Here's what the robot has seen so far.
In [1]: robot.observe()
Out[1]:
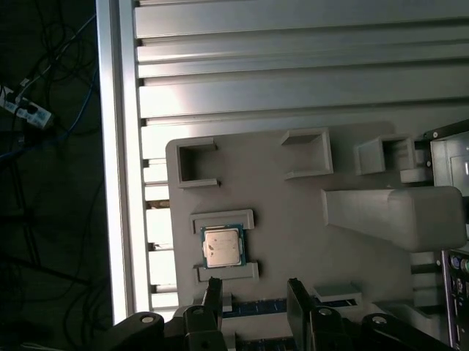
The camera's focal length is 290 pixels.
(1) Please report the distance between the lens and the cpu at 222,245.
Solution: 25.5 cm
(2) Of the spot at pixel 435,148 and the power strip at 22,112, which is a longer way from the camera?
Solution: the power strip at 22,112
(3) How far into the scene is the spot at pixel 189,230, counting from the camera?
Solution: 26.2 cm
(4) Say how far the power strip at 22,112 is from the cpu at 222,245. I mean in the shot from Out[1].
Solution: 118.7 cm
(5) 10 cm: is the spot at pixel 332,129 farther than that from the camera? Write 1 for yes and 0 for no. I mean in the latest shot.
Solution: 1
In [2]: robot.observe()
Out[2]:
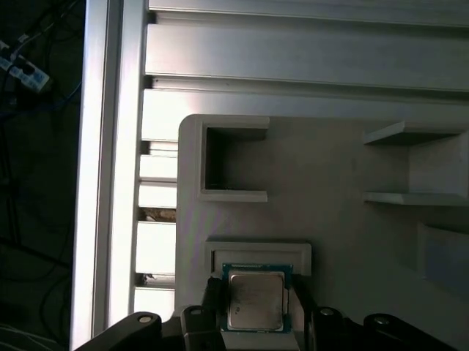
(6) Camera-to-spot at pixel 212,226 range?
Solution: 16.7 cm
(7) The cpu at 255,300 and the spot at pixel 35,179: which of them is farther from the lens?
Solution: the spot at pixel 35,179
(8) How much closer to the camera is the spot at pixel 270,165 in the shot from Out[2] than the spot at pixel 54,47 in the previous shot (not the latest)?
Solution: 97.3 cm
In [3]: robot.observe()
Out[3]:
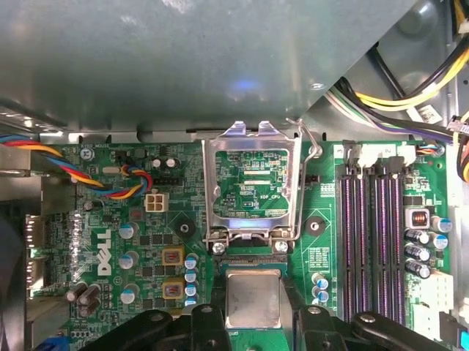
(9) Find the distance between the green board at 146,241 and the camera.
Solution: 16.4 cm
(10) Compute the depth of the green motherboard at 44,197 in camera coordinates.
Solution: 13.9 cm
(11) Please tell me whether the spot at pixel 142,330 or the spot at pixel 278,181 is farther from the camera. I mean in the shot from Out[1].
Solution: the spot at pixel 278,181
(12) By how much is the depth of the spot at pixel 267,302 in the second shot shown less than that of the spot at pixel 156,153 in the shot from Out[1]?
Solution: 12.4 cm
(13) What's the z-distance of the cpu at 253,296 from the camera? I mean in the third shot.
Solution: 15.9 cm
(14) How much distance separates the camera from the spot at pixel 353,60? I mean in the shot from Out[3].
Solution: 8.0 cm
